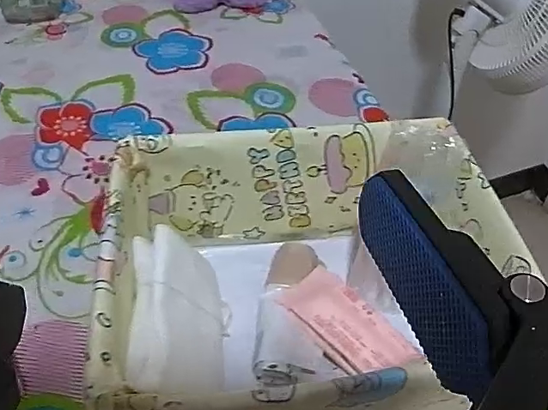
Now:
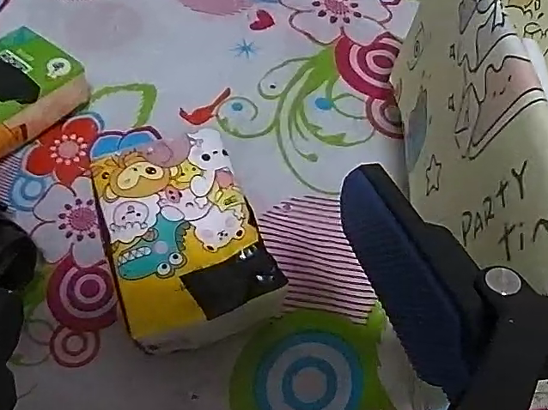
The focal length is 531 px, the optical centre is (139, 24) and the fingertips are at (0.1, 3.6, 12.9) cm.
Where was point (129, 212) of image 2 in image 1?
out of view
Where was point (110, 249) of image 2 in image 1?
out of view
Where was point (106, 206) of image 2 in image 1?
out of view
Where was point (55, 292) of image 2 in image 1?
out of view
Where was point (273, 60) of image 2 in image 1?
[43, 220]
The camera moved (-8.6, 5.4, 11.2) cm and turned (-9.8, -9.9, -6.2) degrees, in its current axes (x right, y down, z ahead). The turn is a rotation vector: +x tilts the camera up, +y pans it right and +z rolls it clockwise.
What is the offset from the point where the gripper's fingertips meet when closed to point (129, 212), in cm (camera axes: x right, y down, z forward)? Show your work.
Match in image 1: out of view, so can't triangulate
Depth ≈ 17.2 cm
Right of the camera ≈ -0.3 cm
Down from the camera ≈ 6.4 cm
From the fingertips = (right, down, depth) - fingertips = (-0.3, 6.4, 17.2) - (0.1, 3.6, 12.9) = (-0.4, 2.8, 4.3) cm
Between the fingers? no
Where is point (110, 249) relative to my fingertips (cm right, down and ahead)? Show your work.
Match in image 1: out of view, so can't triangulate
Depth ≈ 16.7 cm
Right of the camera ≈ -1.0 cm
Down from the camera ≈ 7.6 cm
From the fingertips = (right, down, depth) - fingertips = (-1.0, 7.6, 16.7) - (0.1, 3.6, 12.9) = (-1.1, 4.0, 3.8) cm
Between the fingers? no
